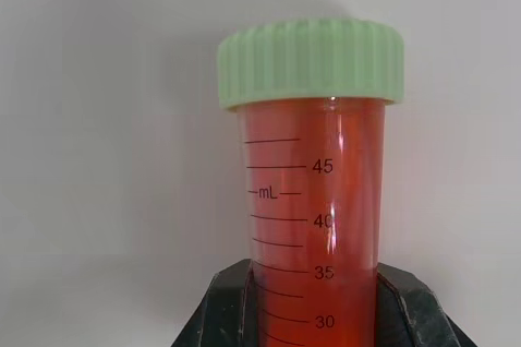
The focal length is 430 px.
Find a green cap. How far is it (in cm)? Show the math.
Location: (323, 57)
Endpoints: (218, 65), (402, 58)
Apparent size = √((402 - 218)² + (65 - 58)²) = 184 px
Physical size ≈ 3.2 cm
Depth = focal length · physical size / apparent size = 430 · 3.2 / 184 = 7.5 cm
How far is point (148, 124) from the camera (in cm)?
10.3
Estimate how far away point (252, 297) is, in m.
0.08
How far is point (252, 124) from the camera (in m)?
0.08
